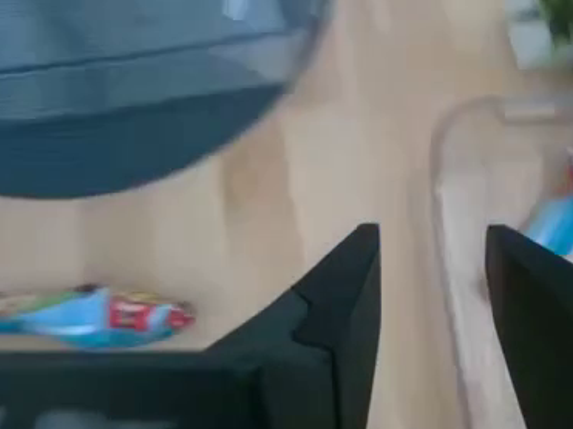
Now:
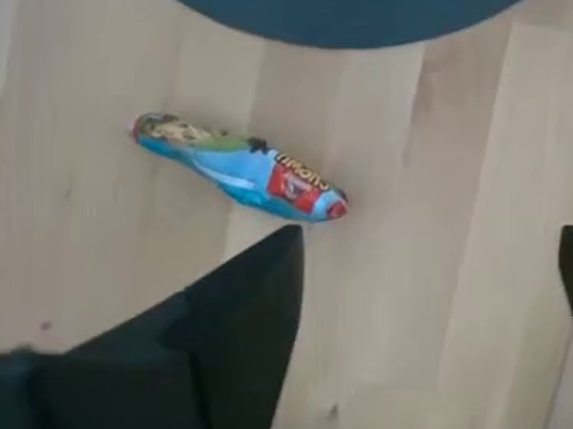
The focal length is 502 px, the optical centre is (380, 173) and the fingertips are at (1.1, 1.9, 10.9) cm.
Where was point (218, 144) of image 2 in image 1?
[45, 301]
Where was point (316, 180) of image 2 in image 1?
[150, 299]
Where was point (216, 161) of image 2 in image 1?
[50, 316]
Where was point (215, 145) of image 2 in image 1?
[42, 303]
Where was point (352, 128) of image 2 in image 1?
[178, 246]
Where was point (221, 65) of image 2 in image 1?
[39, 236]
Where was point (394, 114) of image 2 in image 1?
[210, 223]
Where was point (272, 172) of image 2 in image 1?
[108, 308]
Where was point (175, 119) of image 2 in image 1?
out of view
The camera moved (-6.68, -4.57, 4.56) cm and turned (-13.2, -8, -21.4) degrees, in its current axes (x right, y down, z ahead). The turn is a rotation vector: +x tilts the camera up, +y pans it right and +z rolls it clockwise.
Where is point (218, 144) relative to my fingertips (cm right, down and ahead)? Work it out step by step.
Same point in image 1: (45, 301)
Lens distortion: small
With the camera's turn undone = (45, 301) rotated by (13.2, 8, 21.4) degrees = (138, 73)
Disparity in x = 138 - 218 = -80 px
Pixels from centre = 138 - 380 = -242 px
Depth = (focal length * move right - pixels from centre * move ahead) / disparity = (502 * (-6.68) - (-242) * 4.56) / (-80) = (-3353.36 - (-1103.52)) / (-80) = -2249.84 / (-80) = 28.1 cm
Right of the camera = (x - centre x) * depth / focal length = (218 - 380) * 28.1 / 502 = -9.1 cm
Down from the camera = (y - centre y) * depth / focal length = (144 - 173) * 28.1 / 502 = -1.6 cm
Offset = (right, down, depth) - fingertips = (-9.1, -1.6, 28.1) - (1.1, 1.9, 10.9) = (-10.2, -3.5, 17.2) cm
Between the fingers? no
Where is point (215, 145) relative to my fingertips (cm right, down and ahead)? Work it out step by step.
Same point in image 1: (42, 303)
Lens distortion: small
With the camera's turn undone = (42, 303) rotated by (13.2, 8, 21.4) degrees = (135, 74)
Disparity in x = 135 - 215 = -80 px
Pixels from centre = 135 - 380 = -245 px
Depth = (focal length * move right - pixels from centre * move ahead) / disparity = (502 * (-6.68) - (-245) * 4.56) / (-80) = (-3353.36 - (-1117.2)) / (-80) = -2236.16 / (-80) = 28.0 cm
Right of the camera = (x - centre x) * depth / focal length = (215 - 380) * 28.0 / 502 = -9.2 cm
Down from the camera = (y - centre y) * depth / focal length = (145 - 173) * 28.0 / 502 = -1.6 cm
Offset = (right, down, depth) - fingertips = (-9.2, -1.6, 28.0) - (1.1, 1.9, 10.9) = (-10.3, -3.5, 17.1) cm
Between the fingers? no
